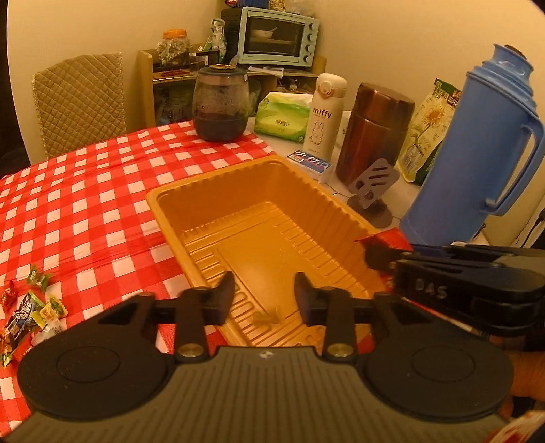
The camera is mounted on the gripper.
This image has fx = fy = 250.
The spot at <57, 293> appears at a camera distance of 23 centimetres.
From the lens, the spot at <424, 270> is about 10 centimetres away.
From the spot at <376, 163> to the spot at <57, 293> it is 50 centimetres.
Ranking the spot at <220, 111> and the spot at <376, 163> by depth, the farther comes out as the spot at <220, 111>.
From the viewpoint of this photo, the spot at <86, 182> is 38 centimetres away.
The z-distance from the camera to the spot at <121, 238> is 31 centimetres.
